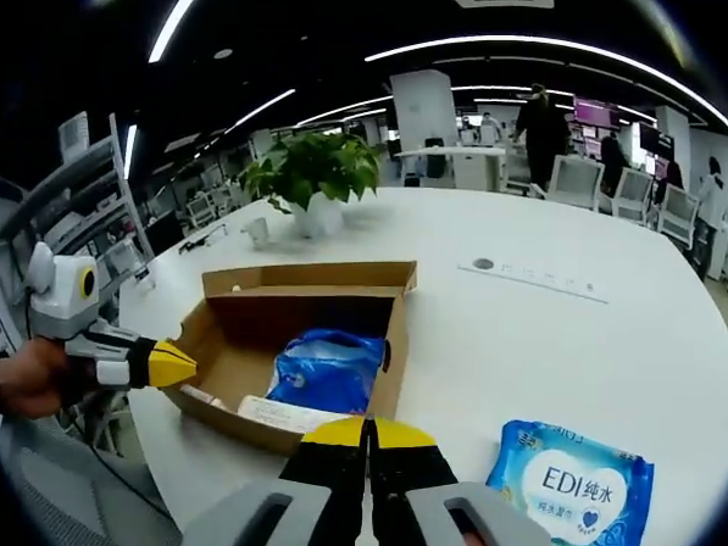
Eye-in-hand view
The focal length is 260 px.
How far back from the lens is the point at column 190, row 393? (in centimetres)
24.8

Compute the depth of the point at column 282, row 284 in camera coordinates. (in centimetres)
46.8

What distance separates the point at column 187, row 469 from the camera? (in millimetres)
178

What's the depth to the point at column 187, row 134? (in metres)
4.152

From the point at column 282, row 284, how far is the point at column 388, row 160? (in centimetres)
478.6

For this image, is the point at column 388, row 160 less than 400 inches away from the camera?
yes

